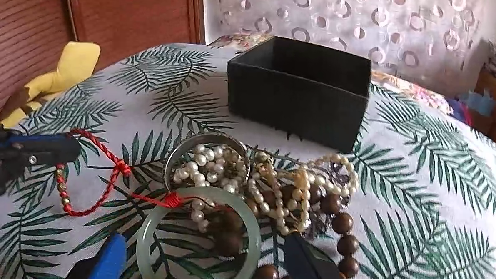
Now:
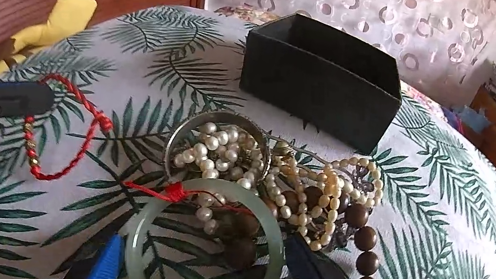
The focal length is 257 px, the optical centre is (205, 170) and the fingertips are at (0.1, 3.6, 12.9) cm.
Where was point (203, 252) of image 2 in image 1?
[200, 248]
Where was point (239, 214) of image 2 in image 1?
[224, 213]
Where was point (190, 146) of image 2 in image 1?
[185, 165]
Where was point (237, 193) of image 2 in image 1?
[224, 197]
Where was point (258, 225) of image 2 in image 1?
[241, 221]
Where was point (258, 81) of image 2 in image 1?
[243, 104]
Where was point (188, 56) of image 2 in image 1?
[184, 91]
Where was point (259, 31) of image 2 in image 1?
[238, 60]
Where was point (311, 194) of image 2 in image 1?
[286, 190]
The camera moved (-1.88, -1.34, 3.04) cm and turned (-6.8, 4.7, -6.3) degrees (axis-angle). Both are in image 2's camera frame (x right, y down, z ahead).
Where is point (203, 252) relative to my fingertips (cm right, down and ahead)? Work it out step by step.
In image 1: (200, 248)
Lens distortion: small
With the camera's turn undone = (200, 248) rotated by (6.8, -4.7, 6.3) degrees = (173, 214)
Parallax in y = 214 − 252 = -38 px
Pixels from centre = 214 − 170 = 44 px
Depth = (focal length × move down − pixels from centre × move ahead) / parallax = (257 × (-1.34) − 44 × 3.04) / (-38) = (-344.38 − 133.76) / (-38) = -478.14 / (-38) = 12.6 cm
Right of the camera ≈ -0.1 cm
Down from the camera ≈ 4.2 cm
Offset = (right, down, depth) − fingertips = (-0.1, 4.2, 12.6) − (0.1, 3.6, 12.9) = (-0.2, 0.6, -0.3) cm
Between the fingers? yes
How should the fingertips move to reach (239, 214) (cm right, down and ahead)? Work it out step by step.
In image 1: (224, 213)
Lens distortion: small
With the camera's turn undone = (224, 213) rotated by (6.8, -4.7, 6.3) degrees = (200, 183)
Parallax in x = 200 − 239 = -39 px
Pixels from centre = 200 − 205 = -5 px
Depth = (focal length × move right − pixels from centre × move ahead) / parallax = (257 × (-1.88) − (-5) × 3.04) / (-39) = (-483.16 − (-15.2)) / (-39) = -467.96 / (-39) = 12.0 cm
Right of the camera = (x − centre x) × depth / focal length = (239 − 205) × 12.0 / 257 = 1.6 cm
Down from the camera = (y − centre y) × depth / focal length = (214 − 170) × 12.0 / 257 = 2.1 cm
Offset = (right, down, depth) − fingertips = (1.6, 2.1, 12.0) − (0.1, 3.6, 12.9) = (1.5, -1.5, -0.9) cm
Between the fingers? maybe
